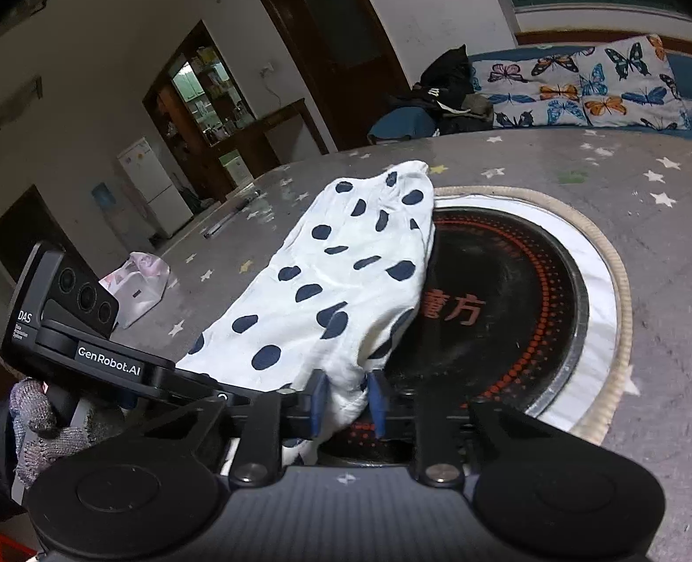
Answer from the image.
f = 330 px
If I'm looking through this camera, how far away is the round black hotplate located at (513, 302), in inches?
Roughly 7.1 inches.
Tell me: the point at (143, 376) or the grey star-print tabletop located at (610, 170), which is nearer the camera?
The closer one is the point at (143, 376).
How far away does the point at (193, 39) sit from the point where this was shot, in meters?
About 2.522 meters from the camera.
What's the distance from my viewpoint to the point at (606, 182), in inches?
Depth: 8.6 inches.
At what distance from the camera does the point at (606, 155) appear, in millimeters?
Depth: 249 millimeters.
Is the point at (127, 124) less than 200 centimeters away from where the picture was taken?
no
